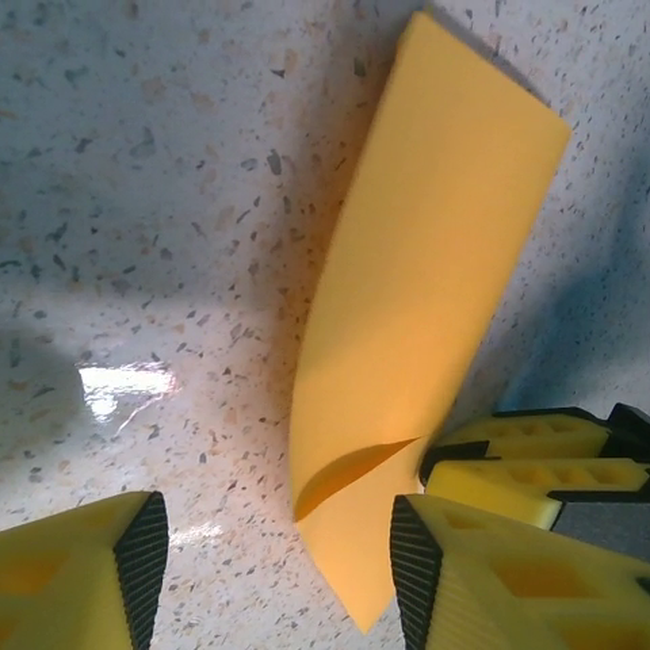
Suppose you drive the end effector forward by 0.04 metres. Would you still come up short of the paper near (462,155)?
yes
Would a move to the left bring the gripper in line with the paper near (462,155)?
no
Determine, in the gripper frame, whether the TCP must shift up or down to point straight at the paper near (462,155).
up
